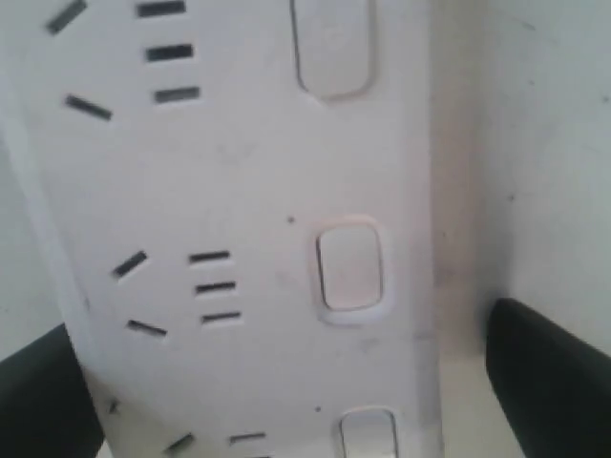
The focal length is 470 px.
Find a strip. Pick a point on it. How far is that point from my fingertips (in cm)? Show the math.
Where the fingertips would meet: pixel (310, 333), depth ≈ 12.0 cm
Strip: pixel (240, 191), depth ≈ 8.1 cm
Forward = object depth - fingertip depth = 8.1 - 12.0 = -3.9 cm
Right of the fingertips ≈ -1.3 cm
Down from the fingertips ≈ -3.5 cm
Straight-line distance = sqrt(forward^2 + right^2 + down^2) = sqrt((-3.9)^2 + (-1.3)^2 + (-3.5)^2) = 5.4 cm
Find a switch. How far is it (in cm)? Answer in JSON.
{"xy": [350, 268], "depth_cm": 8.7}
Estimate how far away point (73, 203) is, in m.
0.08
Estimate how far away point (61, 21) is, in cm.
7.1
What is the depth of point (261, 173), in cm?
8.0
